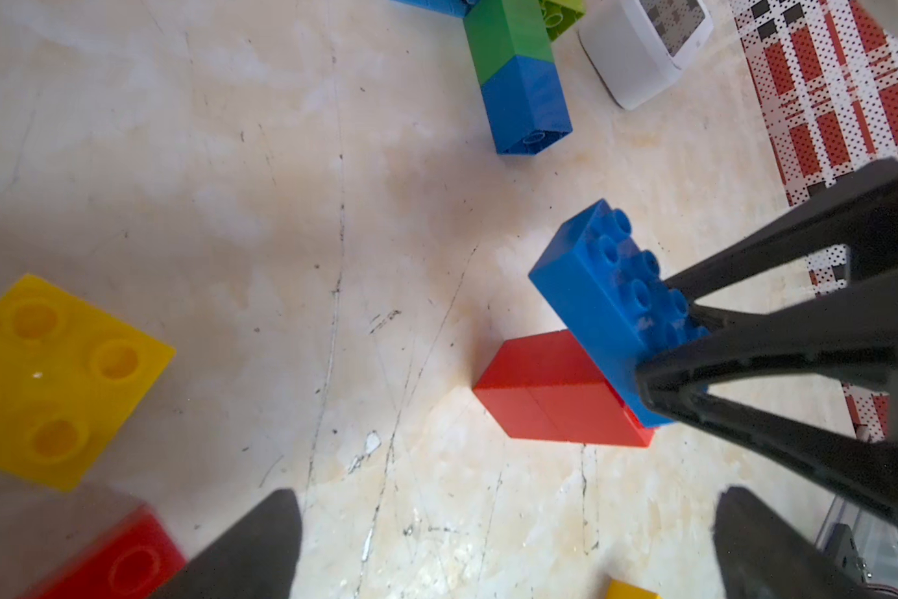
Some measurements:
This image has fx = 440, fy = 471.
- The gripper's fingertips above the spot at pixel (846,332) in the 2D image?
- no
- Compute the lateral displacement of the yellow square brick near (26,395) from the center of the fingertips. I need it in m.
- left: 0.097 m
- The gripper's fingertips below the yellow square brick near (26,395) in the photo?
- yes
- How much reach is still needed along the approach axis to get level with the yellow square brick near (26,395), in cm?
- 0.5 cm
